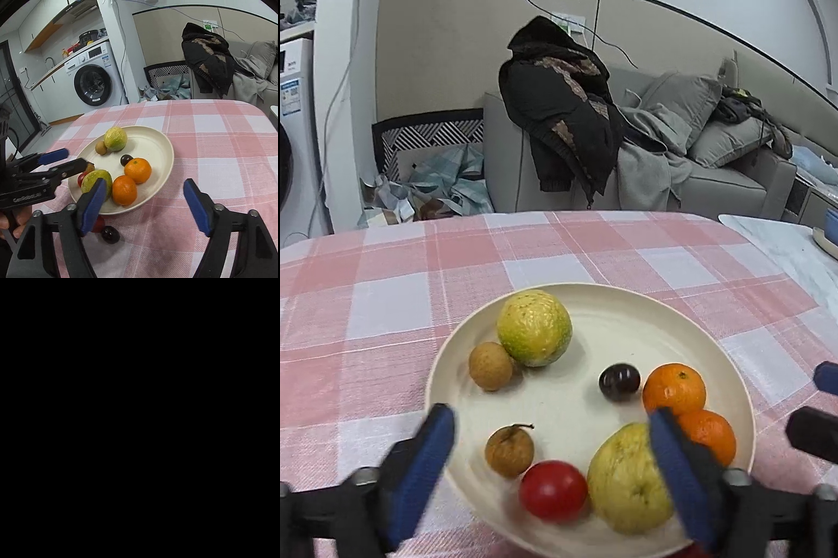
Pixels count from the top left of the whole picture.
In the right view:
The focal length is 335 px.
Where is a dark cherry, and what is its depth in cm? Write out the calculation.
Location: (619, 382)
Endpoints: (598, 382), (640, 382)
Apparent span = 640 - 598 = 42 px
True span: about 2.7 cm
Distance = focal length * true span / apparent span = 335 * 2.7 / 42 = 21.5 cm
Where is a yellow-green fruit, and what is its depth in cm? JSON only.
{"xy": [628, 478], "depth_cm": 13.0}
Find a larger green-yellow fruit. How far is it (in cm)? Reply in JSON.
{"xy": [534, 328], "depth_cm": 20.1}
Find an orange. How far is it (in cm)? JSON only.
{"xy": [673, 388], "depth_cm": 18.5}
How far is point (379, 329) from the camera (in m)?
0.242
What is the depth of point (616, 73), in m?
1.248
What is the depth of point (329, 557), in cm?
11.4
